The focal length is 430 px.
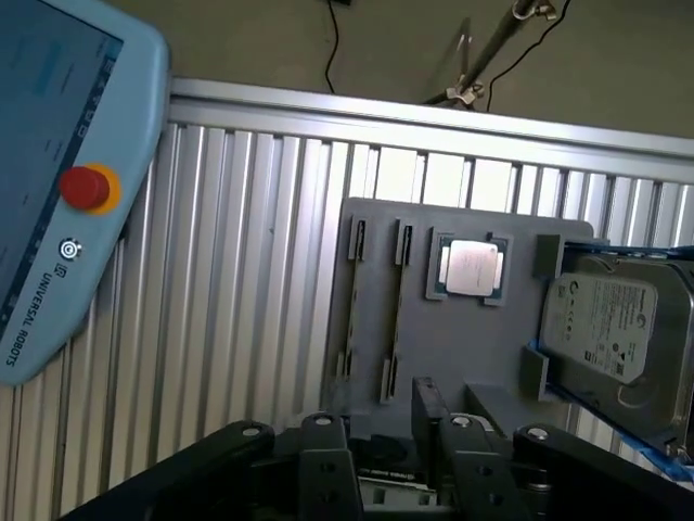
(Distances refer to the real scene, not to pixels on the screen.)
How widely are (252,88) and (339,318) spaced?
0.202 meters

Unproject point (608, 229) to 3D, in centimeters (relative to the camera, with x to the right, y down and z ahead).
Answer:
(22.1, -3.0, 35.6)

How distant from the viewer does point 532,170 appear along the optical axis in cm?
35.3

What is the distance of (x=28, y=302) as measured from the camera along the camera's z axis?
32.1cm

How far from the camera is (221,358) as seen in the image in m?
0.361

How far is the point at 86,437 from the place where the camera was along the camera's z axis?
1.204 ft

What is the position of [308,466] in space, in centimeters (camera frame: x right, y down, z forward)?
(-0.8, 4.0, 8.5)

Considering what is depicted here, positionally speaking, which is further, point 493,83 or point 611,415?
point 493,83

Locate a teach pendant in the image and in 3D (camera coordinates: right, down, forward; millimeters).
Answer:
(54, 163), at (-216, -76, 313)

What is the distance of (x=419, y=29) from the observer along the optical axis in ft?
3.821

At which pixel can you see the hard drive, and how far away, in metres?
(607,320), 0.265 metres

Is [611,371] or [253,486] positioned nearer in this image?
[253,486]

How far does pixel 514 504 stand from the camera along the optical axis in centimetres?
7.3

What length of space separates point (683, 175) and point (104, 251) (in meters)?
0.470

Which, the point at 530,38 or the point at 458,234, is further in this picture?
the point at 530,38

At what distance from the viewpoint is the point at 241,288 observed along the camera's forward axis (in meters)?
0.359

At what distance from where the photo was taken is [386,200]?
0.348m

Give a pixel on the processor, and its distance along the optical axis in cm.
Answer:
(471, 268), 33.6 cm

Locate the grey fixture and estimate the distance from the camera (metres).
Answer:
(477, 347), 0.353 metres

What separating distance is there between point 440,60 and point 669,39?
25.68 inches

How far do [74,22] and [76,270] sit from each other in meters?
0.179
